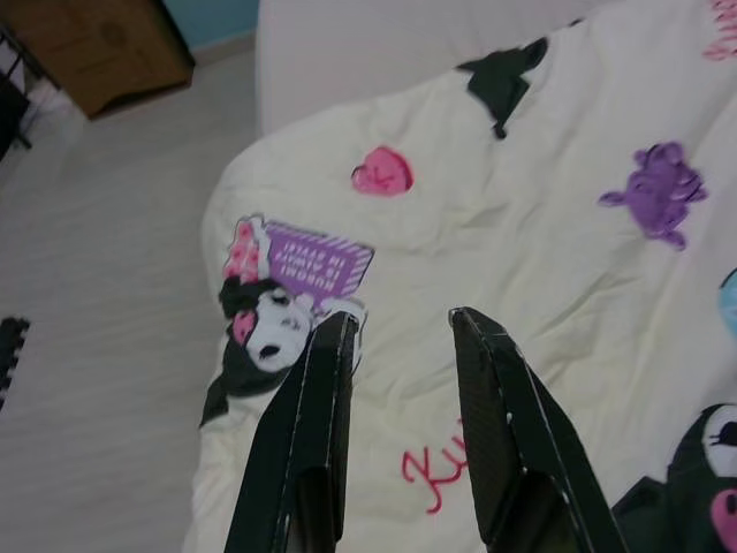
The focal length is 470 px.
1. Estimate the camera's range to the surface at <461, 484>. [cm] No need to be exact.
35 centimeters
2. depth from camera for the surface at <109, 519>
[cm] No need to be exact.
82 centimeters
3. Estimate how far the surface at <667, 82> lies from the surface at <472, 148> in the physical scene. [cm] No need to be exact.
22 centimeters
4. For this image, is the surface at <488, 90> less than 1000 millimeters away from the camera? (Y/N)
Y
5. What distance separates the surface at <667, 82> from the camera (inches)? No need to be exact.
20 inches
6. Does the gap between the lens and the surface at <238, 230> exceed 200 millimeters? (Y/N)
Y
